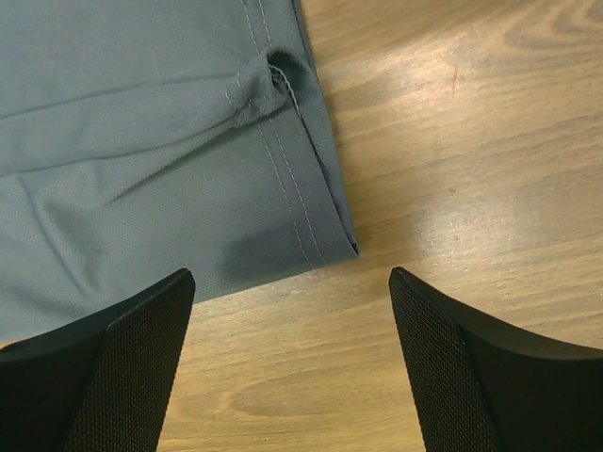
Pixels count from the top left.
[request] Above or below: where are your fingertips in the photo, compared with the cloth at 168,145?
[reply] below
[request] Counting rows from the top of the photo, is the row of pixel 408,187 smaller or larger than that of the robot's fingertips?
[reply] smaller
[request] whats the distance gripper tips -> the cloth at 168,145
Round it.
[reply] approx. 3 inches
